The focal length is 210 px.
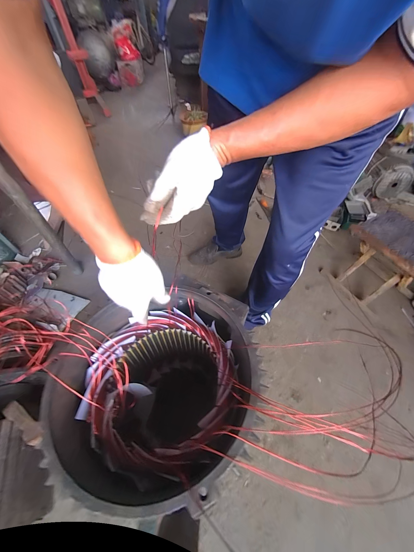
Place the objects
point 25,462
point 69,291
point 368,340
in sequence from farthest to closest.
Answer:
point 69,291, point 368,340, point 25,462

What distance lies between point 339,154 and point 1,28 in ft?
1.457

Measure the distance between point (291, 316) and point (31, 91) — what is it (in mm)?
952

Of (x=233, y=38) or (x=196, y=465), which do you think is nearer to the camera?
(x=196, y=465)

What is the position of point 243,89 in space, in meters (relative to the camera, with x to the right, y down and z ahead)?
(0.067, -0.346, 0.380)

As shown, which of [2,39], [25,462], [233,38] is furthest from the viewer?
[25,462]

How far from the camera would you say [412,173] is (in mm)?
1201

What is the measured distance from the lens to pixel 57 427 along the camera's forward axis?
0.324 metres

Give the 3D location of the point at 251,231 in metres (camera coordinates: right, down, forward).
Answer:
(0.276, -0.280, 1.289)

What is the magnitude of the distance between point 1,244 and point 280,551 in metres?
1.600

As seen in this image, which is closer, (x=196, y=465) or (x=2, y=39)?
(x=2, y=39)

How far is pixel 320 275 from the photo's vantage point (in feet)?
3.310

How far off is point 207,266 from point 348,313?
0.662m

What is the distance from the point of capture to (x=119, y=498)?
0.300 m

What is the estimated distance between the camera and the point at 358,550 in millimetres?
496

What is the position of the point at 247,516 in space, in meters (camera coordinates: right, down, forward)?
(0.107, 0.629, 0.538)

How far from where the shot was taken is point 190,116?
1838 millimetres

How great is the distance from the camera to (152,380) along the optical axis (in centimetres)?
70.4

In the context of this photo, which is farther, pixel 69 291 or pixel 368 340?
pixel 69 291

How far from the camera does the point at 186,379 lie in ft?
2.248

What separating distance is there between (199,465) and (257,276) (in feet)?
1.648

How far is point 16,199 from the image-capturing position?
698mm

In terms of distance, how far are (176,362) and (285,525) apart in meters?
0.496
